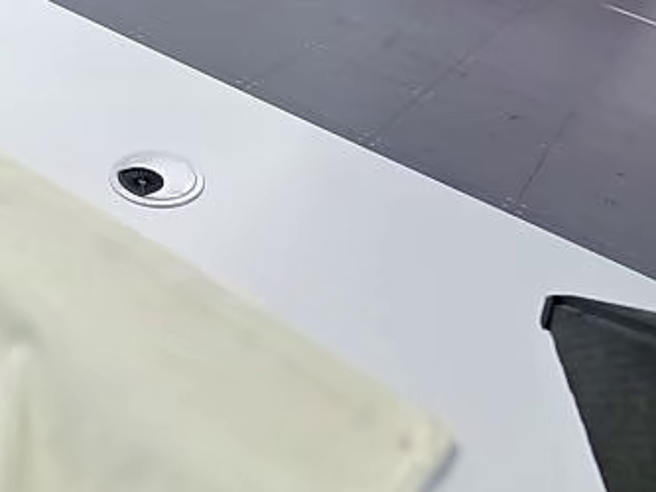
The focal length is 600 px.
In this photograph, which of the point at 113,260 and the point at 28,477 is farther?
the point at 113,260

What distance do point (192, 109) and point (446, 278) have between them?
0.226 m

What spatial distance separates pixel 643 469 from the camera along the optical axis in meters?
0.078

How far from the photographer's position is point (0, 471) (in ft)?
0.686

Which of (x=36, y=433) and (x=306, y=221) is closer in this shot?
(x=36, y=433)

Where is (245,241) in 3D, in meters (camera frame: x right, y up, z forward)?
(-0.049, 0.003, 0.346)

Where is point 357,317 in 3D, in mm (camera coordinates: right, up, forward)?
(15, -39, 321)

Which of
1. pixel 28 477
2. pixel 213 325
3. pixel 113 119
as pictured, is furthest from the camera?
pixel 113 119

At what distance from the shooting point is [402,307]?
335 mm

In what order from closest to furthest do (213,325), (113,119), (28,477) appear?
(28,477) → (213,325) → (113,119)

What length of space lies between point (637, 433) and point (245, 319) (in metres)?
0.234

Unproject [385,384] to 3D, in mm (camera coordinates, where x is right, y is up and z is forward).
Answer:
(27, -67, 290)

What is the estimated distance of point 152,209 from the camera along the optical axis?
0.348m

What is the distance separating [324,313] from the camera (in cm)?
31.7

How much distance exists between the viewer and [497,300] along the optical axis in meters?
0.361

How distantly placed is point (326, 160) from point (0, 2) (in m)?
0.336

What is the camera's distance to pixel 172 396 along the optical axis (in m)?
0.254

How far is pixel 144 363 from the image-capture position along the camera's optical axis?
262 mm

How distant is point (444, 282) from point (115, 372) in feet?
0.647

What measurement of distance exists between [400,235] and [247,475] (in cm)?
19.7

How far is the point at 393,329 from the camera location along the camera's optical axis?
0.320 meters

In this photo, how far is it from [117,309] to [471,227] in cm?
24.2

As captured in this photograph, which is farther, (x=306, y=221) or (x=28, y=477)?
(x=306, y=221)
